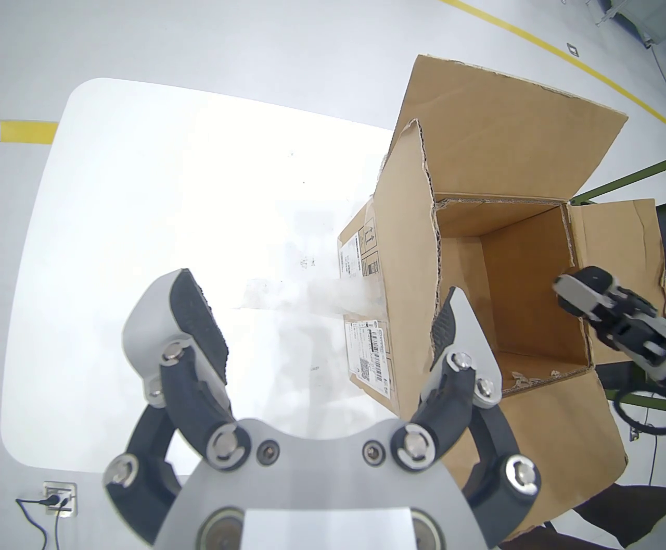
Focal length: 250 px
depth difference (the spot at x=152, y=125 farther than the spot at x=548, y=368): 5.0 centimetres
depth of the box located at x=499, y=156: 26.0 centimetres
more remote of the spot at x=381, y=526 and the spot at x=313, y=326: the spot at x=313, y=326
the spot at x=119, y=22 → the spot at x=381, y=526 length: 73.5 centimetres
the spot at x=109, y=145 depth (from camera): 35.9 centimetres
